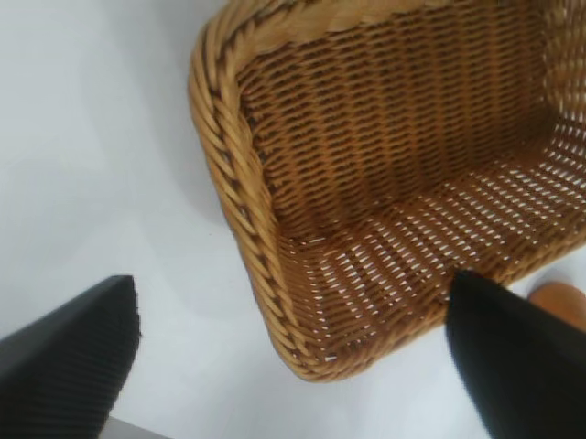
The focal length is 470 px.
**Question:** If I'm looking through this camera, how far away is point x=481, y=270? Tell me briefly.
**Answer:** Its depth is about 27.7 cm.

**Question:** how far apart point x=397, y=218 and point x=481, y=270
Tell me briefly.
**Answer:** 6.4 cm

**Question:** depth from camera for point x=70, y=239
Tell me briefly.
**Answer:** About 25.4 cm.

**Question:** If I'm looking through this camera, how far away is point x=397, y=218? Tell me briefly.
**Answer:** Depth: 31.8 cm.

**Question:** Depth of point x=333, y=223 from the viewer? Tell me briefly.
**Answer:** Close to 30.9 cm.

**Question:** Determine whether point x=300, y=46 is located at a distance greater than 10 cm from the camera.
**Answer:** yes

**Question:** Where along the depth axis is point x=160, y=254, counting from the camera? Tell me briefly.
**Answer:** Close to 27.9 cm.

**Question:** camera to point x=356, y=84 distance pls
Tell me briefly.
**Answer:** The camera is 28.1 cm from point x=356, y=84.

